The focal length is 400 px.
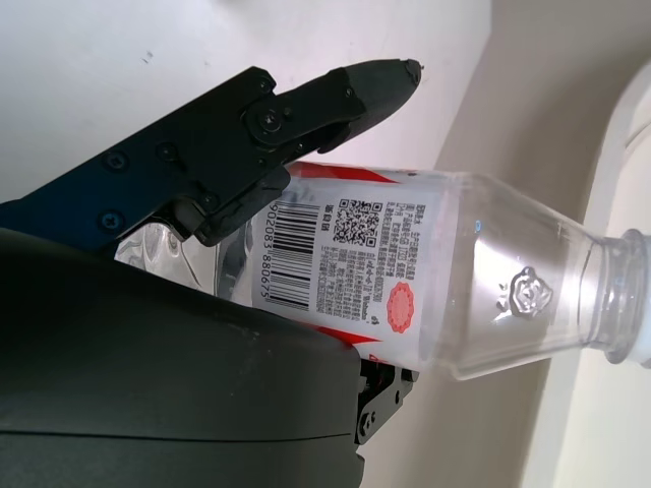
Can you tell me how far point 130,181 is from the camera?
2.73 inches

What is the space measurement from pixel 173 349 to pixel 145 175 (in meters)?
0.032

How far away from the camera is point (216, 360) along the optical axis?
0.210 feet

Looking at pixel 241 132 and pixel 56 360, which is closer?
pixel 56 360

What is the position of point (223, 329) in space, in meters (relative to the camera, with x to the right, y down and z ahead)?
(-0.018, 0.014, 0.066)

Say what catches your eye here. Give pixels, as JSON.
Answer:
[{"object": "label", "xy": [351, 255]}]

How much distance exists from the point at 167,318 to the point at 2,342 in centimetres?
1.9

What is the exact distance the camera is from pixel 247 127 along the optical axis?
8.0cm

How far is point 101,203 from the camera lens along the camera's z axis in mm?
67

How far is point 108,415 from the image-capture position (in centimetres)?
5.2

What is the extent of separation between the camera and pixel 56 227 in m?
0.063

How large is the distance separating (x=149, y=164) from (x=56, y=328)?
0.109ft

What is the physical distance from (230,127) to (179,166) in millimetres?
13

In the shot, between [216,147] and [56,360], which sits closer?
[56,360]

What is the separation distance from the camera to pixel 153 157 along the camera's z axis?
0.072 metres

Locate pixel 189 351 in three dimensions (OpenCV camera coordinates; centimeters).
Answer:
(-2.2, 1.6, 6.1)

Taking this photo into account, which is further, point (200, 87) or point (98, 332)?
point (200, 87)

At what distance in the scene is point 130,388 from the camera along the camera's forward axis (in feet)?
0.178
